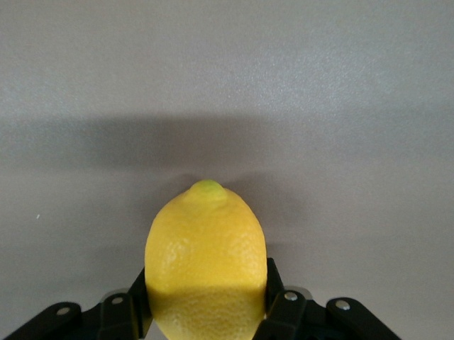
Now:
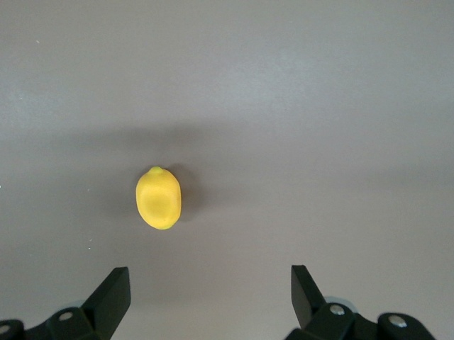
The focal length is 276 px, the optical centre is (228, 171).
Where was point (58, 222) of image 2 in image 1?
out of view
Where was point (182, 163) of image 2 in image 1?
[272, 169]
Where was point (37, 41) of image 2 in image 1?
out of view
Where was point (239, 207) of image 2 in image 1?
[400, 284]
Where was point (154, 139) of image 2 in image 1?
[203, 100]
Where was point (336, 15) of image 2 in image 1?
out of view
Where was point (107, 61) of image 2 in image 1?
out of view
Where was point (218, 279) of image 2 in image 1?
out of view
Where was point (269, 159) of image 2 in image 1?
out of view
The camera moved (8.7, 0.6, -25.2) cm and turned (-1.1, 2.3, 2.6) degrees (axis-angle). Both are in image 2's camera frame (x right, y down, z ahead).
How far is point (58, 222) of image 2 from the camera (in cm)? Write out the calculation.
Same point in image 1: out of view, so can't triangulate
Depth by eye ≈ 42.5 cm
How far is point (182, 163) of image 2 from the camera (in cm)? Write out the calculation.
Same point in image 1: (272, 169)
Lens distortion: small
Corrected for the turn = (272, 169) rotated by (1.1, -2.3, -2.6) degrees = (260, 162)
Shift in x = 260 - 182 = 78 px
Pixels from centre = 260 - 228 = 32 px
Depth = (focal length × move right - pixels from centre × move ahead) / shift = (276 × 8.7 - 32 × (-25.2)) / 78 = (2401.2 - (-806.4)) / 78 = 3207.6 / 78 = 41.1 cm
